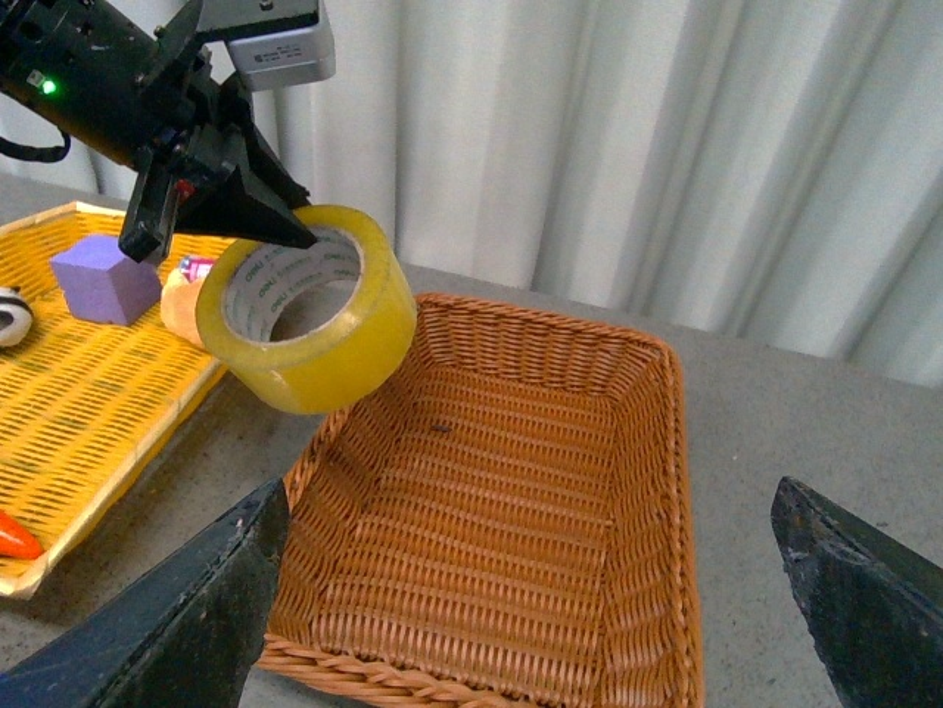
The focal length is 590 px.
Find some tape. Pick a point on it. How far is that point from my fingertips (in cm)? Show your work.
Where the fingertips would meet: pixel (518, 492), depth ≈ 10.0 cm
Tape: pixel (321, 369), depth ≈ 28.4 cm
Forward = object depth - fingertip depth = 28.4 - 10.0 = 18.4 cm
Right of the fingertips ≈ -8.1 cm
Down from the fingertips ≈ -1.8 cm
Straight-line distance = √(forward² + right² + down²) = √(18.4² + (-8.1)² + (-1.8)²) = 20.2 cm
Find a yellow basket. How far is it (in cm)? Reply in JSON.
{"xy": [96, 397], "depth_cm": 46.6}
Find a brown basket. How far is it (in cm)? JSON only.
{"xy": [489, 552], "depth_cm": 38.2}
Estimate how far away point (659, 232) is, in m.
0.651
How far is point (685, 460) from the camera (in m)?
0.392
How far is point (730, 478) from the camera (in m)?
0.473
